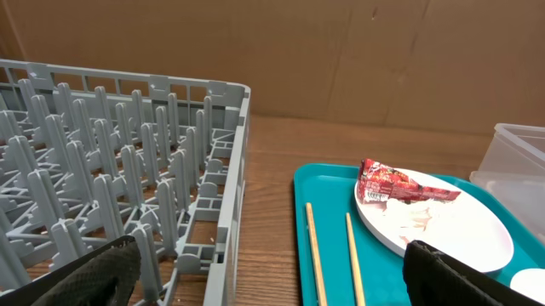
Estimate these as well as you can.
In a list sorted by increasing x-coordinate, would an object exactly at the image centre come before or after the red-and-white wrapper at [385, 183]?
Before.
If this photo were mirrored horizontally, on which side of the red-and-white wrapper at [385, 183] would the gripper appear, left or right?
Right.
